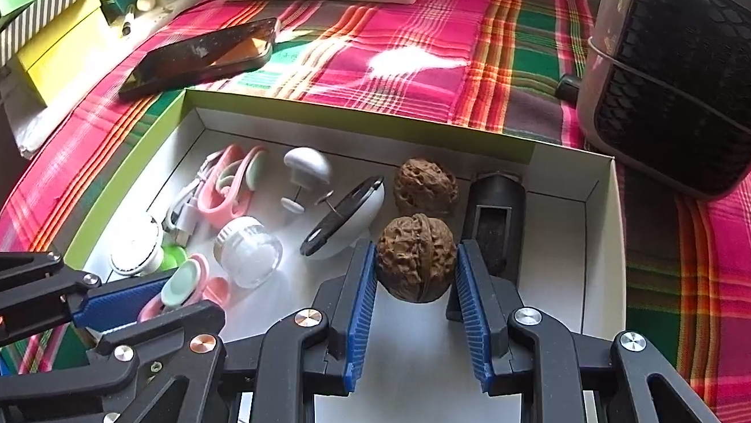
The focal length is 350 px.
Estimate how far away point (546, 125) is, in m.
0.202
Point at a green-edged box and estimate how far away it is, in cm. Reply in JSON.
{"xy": [604, 211], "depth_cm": 13.5}
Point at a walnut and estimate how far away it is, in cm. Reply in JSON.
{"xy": [412, 257], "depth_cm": 10.6}
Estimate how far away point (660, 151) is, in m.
0.150
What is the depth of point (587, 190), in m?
0.156
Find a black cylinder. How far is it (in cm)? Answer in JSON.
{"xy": [497, 219], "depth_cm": 13.7}
